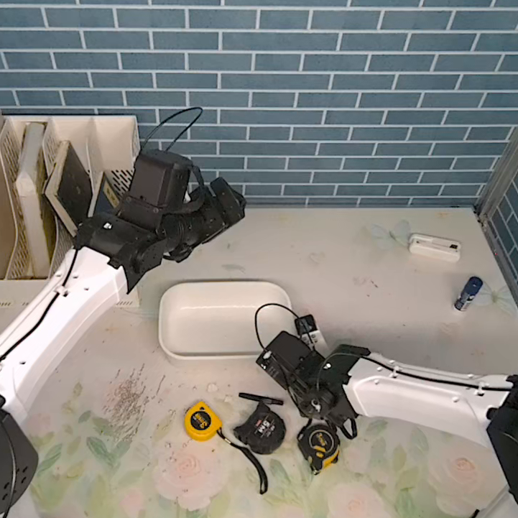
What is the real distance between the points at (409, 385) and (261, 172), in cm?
71.1
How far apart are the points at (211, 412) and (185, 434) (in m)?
0.057
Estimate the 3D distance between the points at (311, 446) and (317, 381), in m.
0.257
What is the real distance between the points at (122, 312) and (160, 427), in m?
0.249
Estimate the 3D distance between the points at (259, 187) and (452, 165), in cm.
43.5
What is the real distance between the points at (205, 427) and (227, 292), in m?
0.255
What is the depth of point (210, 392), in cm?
94.8
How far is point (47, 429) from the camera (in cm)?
90.1
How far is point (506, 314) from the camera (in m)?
1.063
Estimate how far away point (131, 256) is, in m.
0.552
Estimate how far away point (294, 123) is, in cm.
108.9
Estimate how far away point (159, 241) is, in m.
0.594
